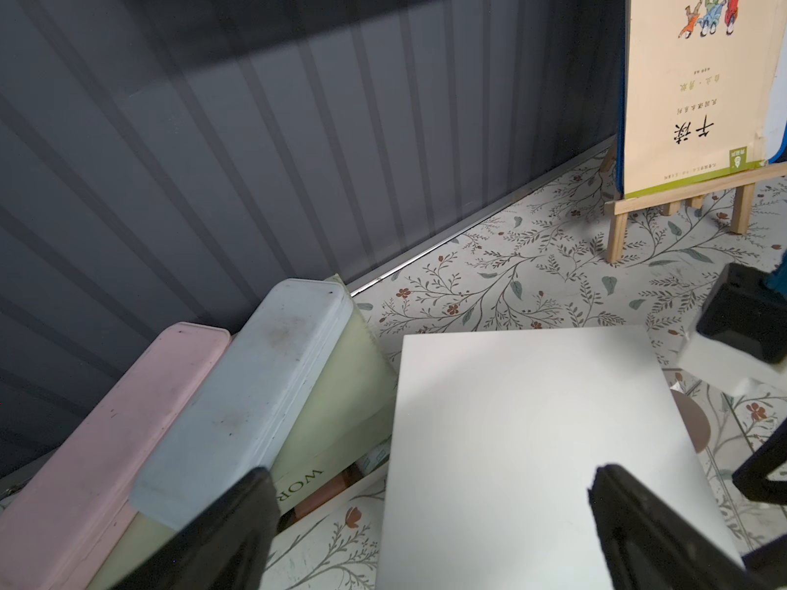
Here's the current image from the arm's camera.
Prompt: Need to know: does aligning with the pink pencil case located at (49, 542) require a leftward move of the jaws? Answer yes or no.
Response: yes

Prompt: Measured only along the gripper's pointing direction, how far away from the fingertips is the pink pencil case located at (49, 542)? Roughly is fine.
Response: around 6 cm

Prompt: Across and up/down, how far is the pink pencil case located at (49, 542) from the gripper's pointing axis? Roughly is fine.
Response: left: 25 cm, then down: 14 cm

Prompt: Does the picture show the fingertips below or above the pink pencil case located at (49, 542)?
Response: above

